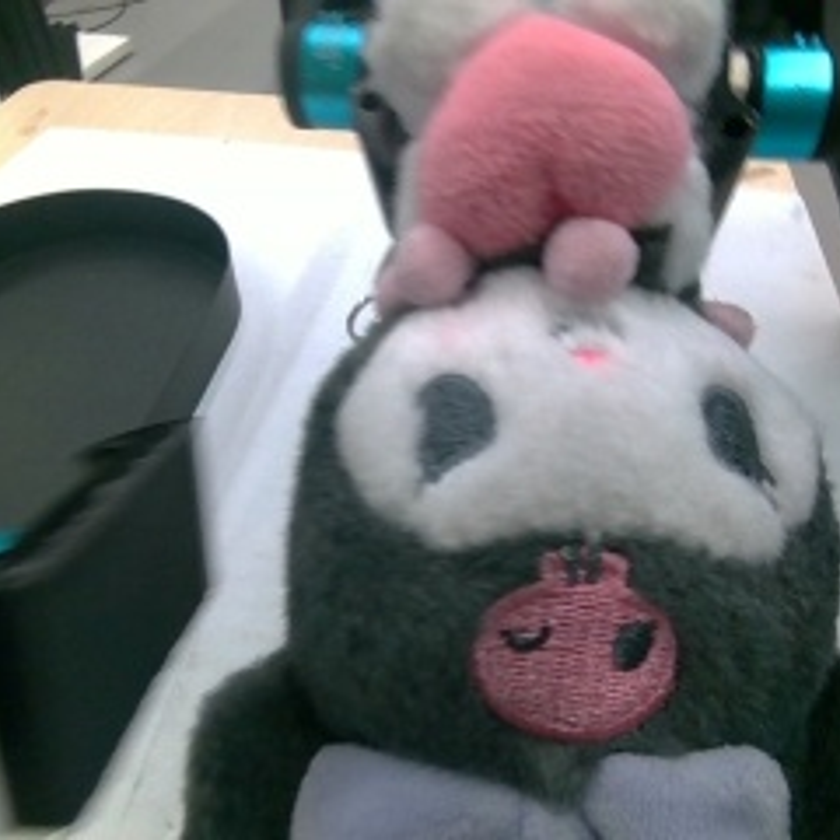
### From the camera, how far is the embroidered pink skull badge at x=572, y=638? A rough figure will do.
Maybe 7 cm.

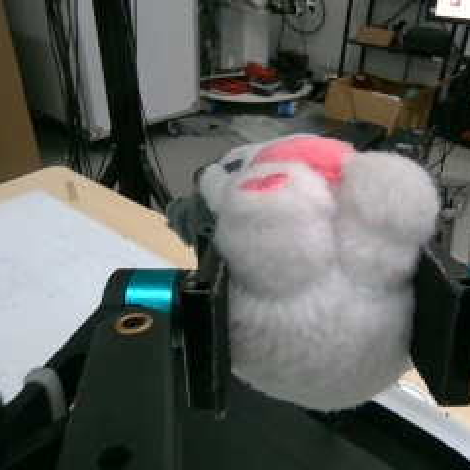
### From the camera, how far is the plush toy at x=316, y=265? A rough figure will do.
Maybe 9 cm.

